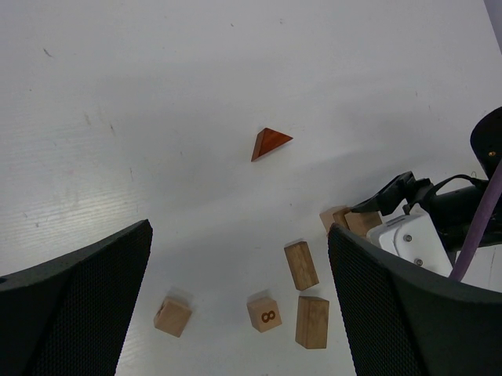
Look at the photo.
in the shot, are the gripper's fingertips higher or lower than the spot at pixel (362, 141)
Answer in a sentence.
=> In the shot, the gripper's fingertips appear lower than the spot at pixel (362, 141).
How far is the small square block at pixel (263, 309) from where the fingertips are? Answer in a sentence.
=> Distance is 25.3 cm.
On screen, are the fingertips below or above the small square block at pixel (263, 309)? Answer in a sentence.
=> In the frame, the fingertips are above the small square block at pixel (263, 309).
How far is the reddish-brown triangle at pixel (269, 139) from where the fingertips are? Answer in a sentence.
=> Distance is 26.7 cm.
